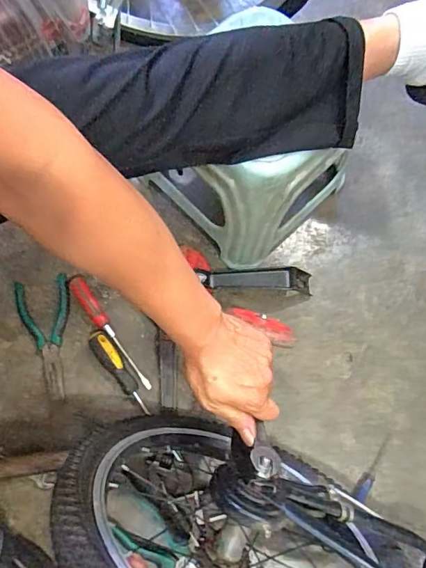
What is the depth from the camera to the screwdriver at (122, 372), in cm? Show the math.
Edges: (89, 337), (150, 413)
Physical span parallel to the image plane ≈ 14.6 cm
Span in pixels = √((150 - 89)² + (413 - 337)²) = 97 px
Focal length ≈ 450 px
Distance = focal length · physical span / span in pixels = 450 · 14.6 / 97 = 67.7 cm
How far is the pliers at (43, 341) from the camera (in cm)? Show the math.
Edges: (14, 282), (63, 400)
Physical span parallel to the image plane ≈ 19.4 cm
Span in pixels = √((63 - 14)² + (400 - 282)²) = 128 px
Distance = focal length · physical span / span in pixels = 450 · 19.4 / 128 = 68.2 cm
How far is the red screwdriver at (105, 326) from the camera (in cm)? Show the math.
Edges: (74, 276), (146, 389)
Physical span parallel to the image plane ≈ 20.4 cm
Span in pixels = √((146 - 74)² + (389 - 276)²) = 134 px
Distance = focal length · physical span / span in pixels = 450 · 20.4 / 134 = 68.5 cm
